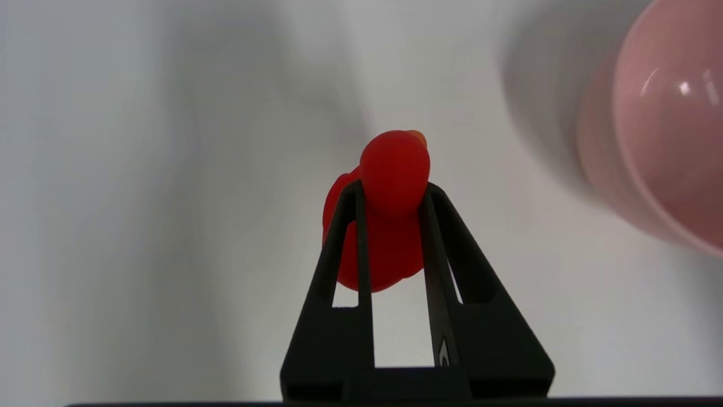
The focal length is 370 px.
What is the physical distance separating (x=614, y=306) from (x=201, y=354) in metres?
0.262

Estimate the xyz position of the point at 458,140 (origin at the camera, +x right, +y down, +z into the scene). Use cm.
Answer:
(6.1, -4.5, 24.1)

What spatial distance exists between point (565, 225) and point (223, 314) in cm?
22.6

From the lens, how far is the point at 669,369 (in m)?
0.233

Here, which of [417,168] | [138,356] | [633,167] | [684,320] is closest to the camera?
[417,168]

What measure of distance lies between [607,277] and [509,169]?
9.6cm

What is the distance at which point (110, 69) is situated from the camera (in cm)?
23.3

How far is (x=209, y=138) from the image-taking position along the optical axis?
0.232 m

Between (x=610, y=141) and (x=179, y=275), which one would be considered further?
(x=179, y=275)

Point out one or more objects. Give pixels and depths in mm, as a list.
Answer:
- duck (390, 209): 116 mm
- bowl (667, 124): 239 mm

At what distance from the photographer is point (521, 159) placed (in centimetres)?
24.3

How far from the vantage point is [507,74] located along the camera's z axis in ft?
0.816

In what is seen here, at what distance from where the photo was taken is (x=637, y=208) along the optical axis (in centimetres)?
17.9

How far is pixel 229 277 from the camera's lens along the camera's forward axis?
0.223m

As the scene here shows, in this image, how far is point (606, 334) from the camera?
23.3 centimetres

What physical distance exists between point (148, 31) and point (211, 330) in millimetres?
198

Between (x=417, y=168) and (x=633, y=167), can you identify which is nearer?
(x=417, y=168)

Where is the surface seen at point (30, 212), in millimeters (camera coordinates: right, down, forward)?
(-206, 2, 221)
